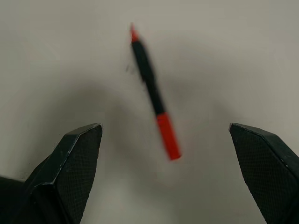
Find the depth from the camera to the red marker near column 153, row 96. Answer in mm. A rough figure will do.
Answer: 141mm.
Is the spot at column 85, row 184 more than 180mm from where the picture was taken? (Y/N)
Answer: N.
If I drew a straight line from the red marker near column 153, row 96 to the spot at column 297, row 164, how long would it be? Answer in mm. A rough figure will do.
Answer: 98mm.
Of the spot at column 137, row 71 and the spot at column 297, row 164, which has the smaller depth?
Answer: The spot at column 297, row 164.
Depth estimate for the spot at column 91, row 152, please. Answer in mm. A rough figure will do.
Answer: 85mm.
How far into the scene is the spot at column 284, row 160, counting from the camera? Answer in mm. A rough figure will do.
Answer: 62mm.
